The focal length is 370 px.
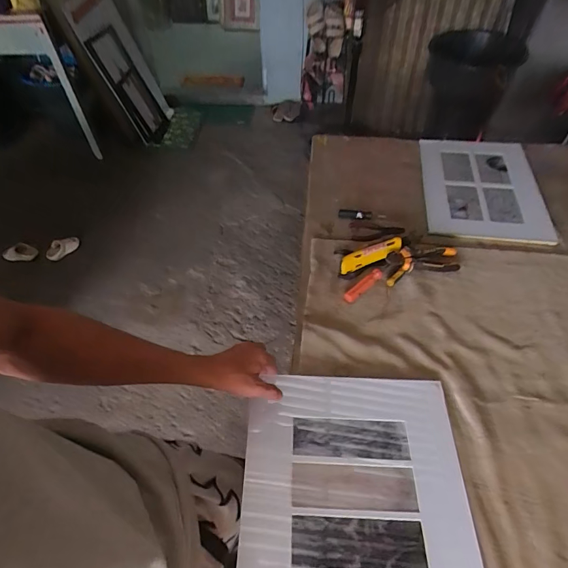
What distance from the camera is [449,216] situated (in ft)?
2.685

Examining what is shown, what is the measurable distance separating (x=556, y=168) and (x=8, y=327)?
3.720 ft

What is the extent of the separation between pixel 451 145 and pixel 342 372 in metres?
0.714

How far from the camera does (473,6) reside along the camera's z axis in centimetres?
204.0

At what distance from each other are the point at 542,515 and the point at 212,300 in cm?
138.5

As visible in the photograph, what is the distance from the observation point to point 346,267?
724 millimetres

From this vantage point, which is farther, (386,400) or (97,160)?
(97,160)

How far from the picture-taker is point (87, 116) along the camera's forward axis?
2.394 meters

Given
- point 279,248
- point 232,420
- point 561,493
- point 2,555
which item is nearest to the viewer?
point 2,555

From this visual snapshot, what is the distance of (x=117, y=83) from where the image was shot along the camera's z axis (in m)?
2.421

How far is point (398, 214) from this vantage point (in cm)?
81.3

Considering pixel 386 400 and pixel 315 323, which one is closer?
pixel 386 400

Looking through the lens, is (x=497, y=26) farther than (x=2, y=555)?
Yes

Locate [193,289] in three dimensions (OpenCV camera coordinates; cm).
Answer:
(-42.1, 3.0, 172.5)

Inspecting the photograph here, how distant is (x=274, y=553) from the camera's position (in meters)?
0.616

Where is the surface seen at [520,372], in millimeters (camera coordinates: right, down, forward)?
(379, 143, 600)

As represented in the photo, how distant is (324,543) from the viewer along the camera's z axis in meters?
0.449

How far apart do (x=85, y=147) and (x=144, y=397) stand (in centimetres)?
186.7

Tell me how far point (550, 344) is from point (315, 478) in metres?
0.453

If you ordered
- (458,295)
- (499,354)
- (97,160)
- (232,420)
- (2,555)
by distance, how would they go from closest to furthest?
(2,555)
(499,354)
(458,295)
(232,420)
(97,160)

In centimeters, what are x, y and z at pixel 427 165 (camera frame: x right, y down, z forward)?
(34.4, -28.4, 91.7)

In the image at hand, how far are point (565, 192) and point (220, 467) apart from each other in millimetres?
948

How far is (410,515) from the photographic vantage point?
0.467m
